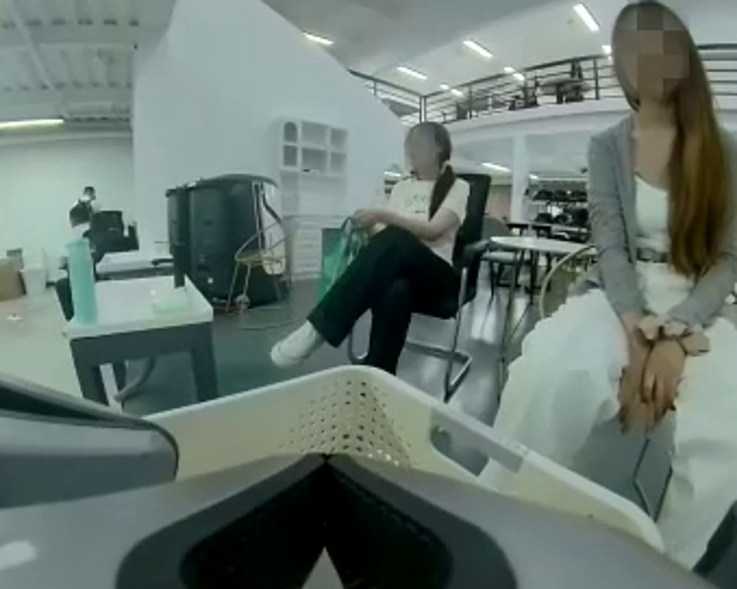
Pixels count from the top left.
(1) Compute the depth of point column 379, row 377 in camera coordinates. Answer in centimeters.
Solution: 26.9 centimeters
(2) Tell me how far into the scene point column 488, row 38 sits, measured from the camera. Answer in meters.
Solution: 4.917 meters
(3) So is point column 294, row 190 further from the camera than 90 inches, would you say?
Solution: Yes
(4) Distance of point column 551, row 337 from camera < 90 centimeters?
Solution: Yes
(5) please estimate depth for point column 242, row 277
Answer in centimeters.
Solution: 232.6 centimeters
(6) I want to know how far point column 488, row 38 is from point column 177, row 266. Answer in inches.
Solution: 259.1 inches
